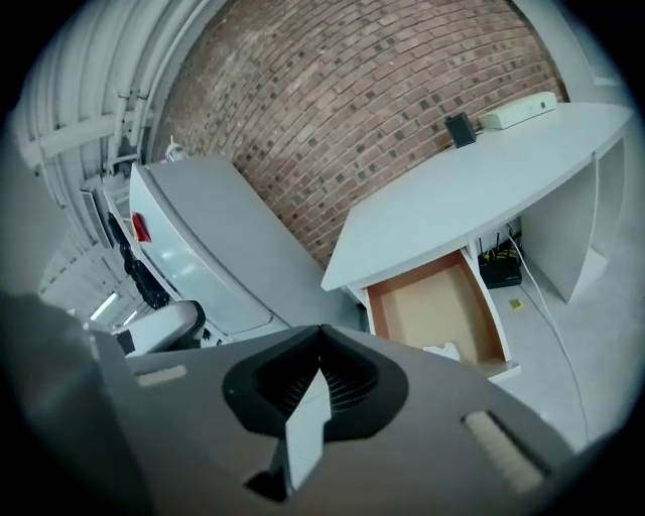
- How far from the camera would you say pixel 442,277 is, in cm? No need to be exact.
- 39 cm
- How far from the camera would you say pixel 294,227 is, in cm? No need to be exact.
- 103 cm
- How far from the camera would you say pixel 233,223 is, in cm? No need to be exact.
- 65 cm
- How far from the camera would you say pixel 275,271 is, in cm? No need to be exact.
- 73 cm
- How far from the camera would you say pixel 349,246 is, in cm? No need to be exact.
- 48 cm
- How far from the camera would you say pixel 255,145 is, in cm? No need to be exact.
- 78 cm
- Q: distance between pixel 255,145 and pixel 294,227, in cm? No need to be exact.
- 59 cm
